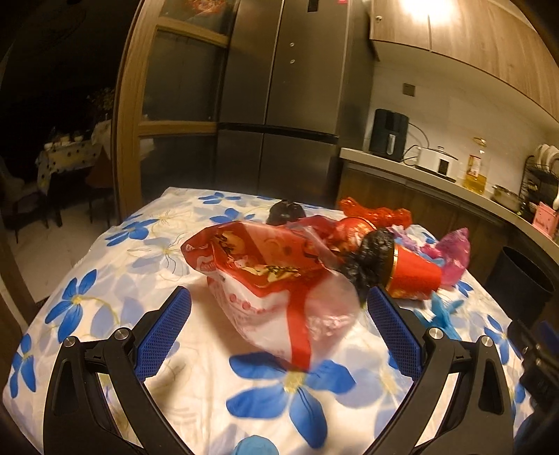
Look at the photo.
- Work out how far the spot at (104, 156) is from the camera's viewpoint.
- 40.5 in
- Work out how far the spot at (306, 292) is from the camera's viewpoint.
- 6.0 in
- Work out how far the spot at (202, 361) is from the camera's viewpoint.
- 5.4 in
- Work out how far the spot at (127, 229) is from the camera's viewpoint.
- 12.1 in
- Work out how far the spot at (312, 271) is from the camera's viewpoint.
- 5.9 in
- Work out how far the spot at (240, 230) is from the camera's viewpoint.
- 7.1 in
